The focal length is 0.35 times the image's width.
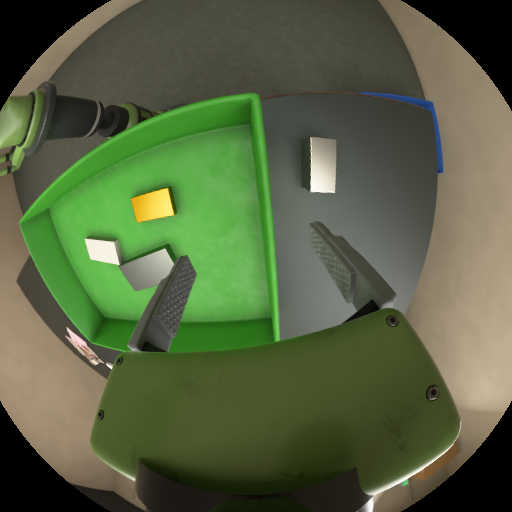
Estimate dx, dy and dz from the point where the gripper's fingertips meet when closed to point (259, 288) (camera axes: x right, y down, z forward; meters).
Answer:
(0.015, 0.089, 0.308)

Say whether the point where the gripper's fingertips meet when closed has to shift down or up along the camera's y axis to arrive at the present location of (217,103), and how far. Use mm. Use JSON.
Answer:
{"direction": "up", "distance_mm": 166}

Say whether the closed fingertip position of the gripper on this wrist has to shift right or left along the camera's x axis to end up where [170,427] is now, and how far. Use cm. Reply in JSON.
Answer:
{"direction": "left", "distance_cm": 1.6}

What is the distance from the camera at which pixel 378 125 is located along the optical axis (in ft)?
0.834

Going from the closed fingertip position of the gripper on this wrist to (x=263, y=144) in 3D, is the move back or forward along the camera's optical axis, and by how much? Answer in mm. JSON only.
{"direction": "forward", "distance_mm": 25}

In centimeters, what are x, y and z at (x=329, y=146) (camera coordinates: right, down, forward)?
(12.5, -18.6, 24.3)

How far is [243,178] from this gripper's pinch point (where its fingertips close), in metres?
0.224

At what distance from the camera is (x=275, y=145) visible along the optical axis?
0.294 meters

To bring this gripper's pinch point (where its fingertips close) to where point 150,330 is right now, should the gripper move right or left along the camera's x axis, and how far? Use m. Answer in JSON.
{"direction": "left", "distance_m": 0.052}

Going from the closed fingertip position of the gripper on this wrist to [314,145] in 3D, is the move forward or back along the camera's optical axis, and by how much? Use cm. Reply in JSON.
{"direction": "forward", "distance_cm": 9.7}

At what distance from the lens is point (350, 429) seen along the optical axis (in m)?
0.019

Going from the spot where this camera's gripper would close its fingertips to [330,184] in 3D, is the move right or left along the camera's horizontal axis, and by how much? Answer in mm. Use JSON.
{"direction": "right", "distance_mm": 138}

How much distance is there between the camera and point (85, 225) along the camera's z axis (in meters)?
0.336

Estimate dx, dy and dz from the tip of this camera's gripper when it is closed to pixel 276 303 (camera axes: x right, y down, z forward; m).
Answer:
(0.040, 0.085, 0.144)

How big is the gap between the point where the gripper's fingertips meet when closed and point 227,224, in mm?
233

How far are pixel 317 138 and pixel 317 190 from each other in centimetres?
9.3

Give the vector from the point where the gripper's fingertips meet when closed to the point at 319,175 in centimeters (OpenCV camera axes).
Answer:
(11.5, -13.4, 12.4)

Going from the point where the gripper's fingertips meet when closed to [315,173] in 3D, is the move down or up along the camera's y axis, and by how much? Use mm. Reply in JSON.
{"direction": "up", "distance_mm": 136}

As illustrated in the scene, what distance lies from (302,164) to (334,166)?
2.66 inches

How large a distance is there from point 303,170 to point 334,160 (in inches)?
2.63
